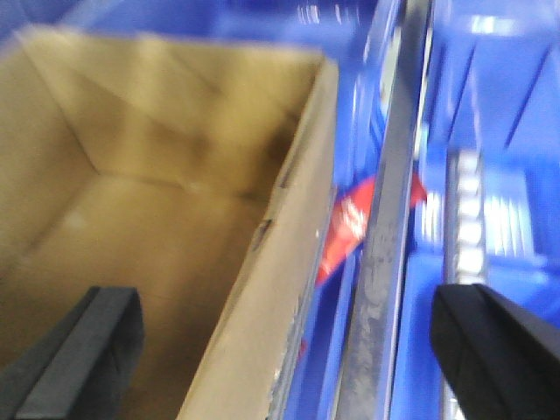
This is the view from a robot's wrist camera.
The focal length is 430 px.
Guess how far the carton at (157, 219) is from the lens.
~19.7 in
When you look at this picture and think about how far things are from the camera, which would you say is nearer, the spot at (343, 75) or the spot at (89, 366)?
the spot at (89, 366)
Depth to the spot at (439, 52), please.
~17.7 in
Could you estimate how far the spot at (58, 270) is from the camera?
~18.0 in
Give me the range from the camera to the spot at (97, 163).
~21.5 in
